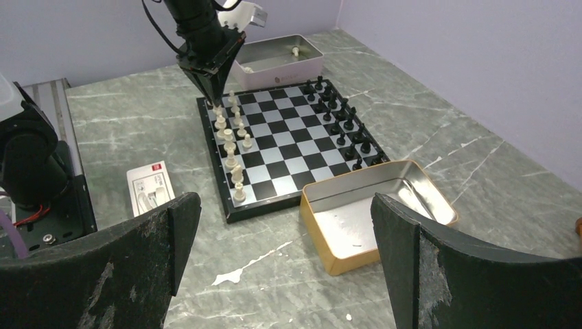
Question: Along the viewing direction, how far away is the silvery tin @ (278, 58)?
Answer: 0.723 meters

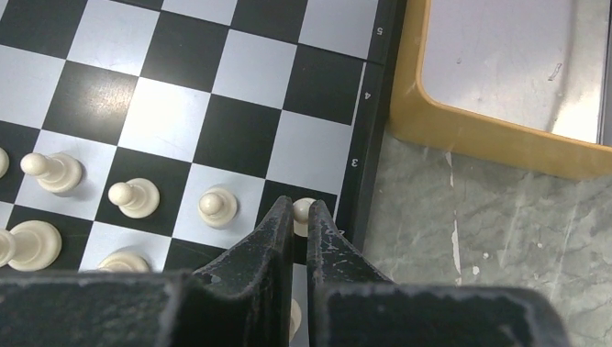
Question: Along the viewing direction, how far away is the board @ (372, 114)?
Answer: 0.178 meters

